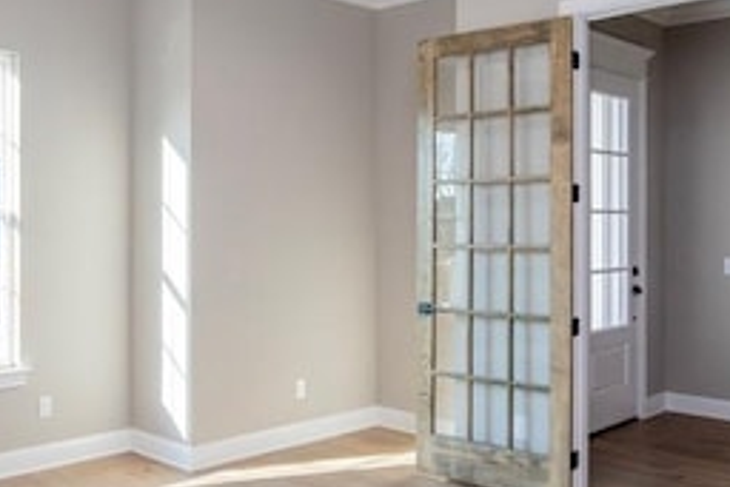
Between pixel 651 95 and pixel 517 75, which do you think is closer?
pixel 517 75

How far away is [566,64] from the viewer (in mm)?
4418

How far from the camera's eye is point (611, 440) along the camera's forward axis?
5979 mm

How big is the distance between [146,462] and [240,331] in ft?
3.02

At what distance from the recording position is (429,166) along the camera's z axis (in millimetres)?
4978

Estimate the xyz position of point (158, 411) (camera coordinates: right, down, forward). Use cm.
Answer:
(-121, 98, 520)

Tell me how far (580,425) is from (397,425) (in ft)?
6.18

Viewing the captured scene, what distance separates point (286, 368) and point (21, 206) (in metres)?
1.89

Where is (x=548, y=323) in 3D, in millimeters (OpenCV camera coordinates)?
(874, 384, 4548)

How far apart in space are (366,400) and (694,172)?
2.84 m

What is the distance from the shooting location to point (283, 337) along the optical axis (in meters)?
5.60

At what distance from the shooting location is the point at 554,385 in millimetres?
4475

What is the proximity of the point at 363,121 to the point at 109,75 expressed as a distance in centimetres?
175

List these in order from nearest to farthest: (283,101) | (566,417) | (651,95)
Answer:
(566,417) < (283,101) < (651,95)

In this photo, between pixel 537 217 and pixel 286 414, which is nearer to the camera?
pixel 537 217

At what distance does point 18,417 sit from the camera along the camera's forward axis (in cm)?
482

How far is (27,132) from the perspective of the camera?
483 centimetres

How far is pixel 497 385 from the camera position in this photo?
4774 mm

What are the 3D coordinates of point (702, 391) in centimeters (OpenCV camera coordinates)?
(234, 104, 672)

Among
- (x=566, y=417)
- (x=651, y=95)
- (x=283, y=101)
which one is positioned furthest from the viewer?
(x=651, y=95)

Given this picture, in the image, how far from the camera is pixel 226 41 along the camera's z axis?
16.9 ft

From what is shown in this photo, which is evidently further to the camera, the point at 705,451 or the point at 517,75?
the point at 705,451

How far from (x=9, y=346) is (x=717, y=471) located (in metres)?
3.96
